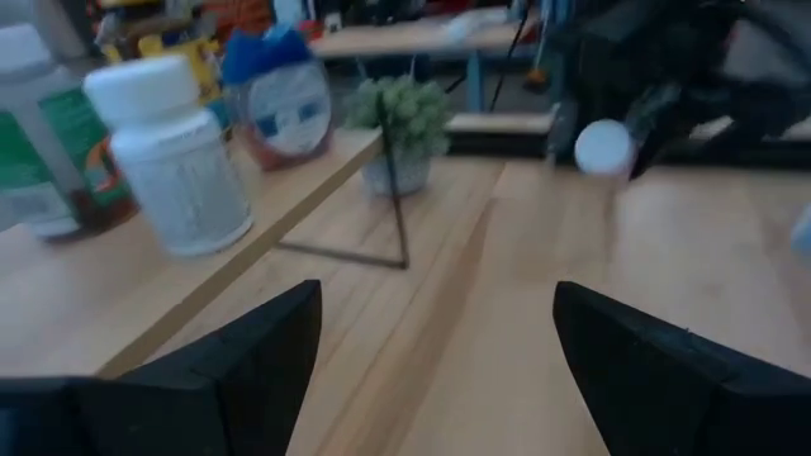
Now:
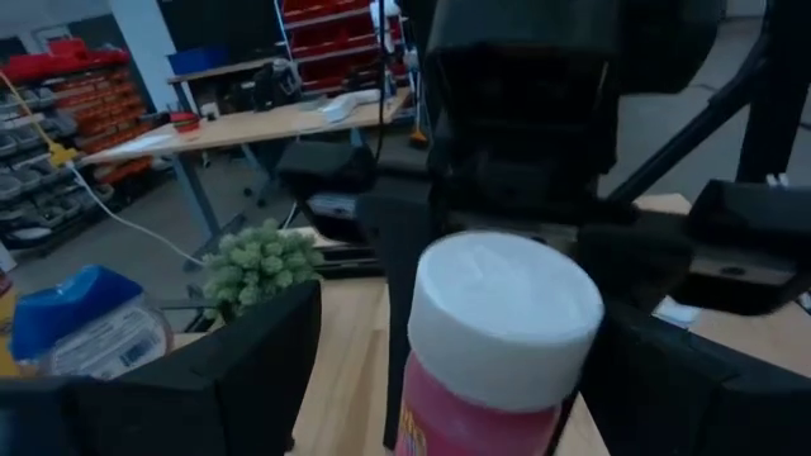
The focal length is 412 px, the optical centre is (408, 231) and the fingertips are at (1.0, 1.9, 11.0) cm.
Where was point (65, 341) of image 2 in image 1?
[263, 75]
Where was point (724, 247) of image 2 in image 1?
out of view
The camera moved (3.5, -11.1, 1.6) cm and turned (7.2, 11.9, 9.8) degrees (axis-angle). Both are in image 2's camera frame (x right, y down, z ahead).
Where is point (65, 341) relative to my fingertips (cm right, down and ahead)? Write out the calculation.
Same point in image 1: (263, 75)
Lens distortion: small
Corrected for the turn = (263, 75) rotated by (-7.2, -11.9, -9.8) degrees = (143, 154)
Shift in y = 154 − 341 = -187 px
Pixels from centre = 154 − 231 = -77 px
Depth = (focal length × move down − pixels from centre × move ahead) ÷ shift = (412 × (-11.1) − (-77) × 1.6) ÷ (-187) = (-4573.2 − (-123.2)) ÷ (-187) = -4450 ÷ (-187) = 23.8 cm
Right of the camera ≈ -20.1 cm
Down from the camera ≈ 6.4 cm
From the fingertips = (right, down, depth) − fingertips = (-20.1, 6.4, 23.8) − (1.0, 1.9, 11.0) = (-21.1, 4.5, 12.8) cm
Between the fingers? no
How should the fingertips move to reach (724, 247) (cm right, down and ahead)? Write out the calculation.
Same point in image 1: out of view, so can't triangulate
Estimated depth ≈ 12.6 cm
Right of the camera = (x − centre x) × depth ÷ focal length = (724 − 408) × 12.6 ÷ 412 = 9.7 cm
Down from the camera = (y − centre y) × depth ÷ focal length = (247 − 231) × 12.6 ÷ 412 = 0.5 cm
From the fingertips = (right, down, depth) − fingertips = (9.7, 0.5, 12.6) − (1.0, 1.9, 11.0) = (8.7, -1.4, 1.6) cm
Between the fingers? no
